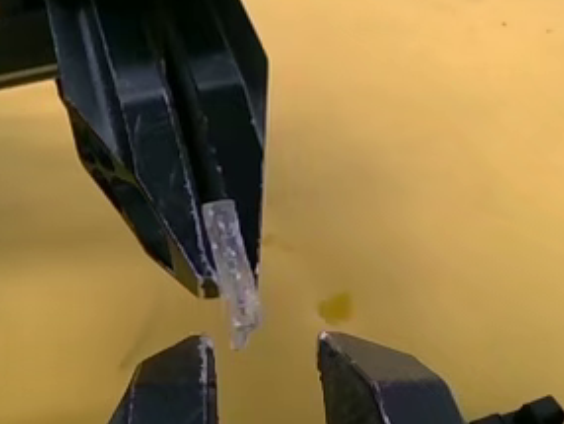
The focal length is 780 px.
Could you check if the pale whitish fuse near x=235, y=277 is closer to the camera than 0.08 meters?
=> No.
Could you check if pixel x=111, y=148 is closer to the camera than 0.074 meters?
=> No.
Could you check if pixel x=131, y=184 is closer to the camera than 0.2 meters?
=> Yes.
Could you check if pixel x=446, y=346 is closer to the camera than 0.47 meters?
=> Yes.
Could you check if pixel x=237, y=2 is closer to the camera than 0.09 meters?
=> No.
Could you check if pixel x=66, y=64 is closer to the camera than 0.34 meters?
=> Yes.
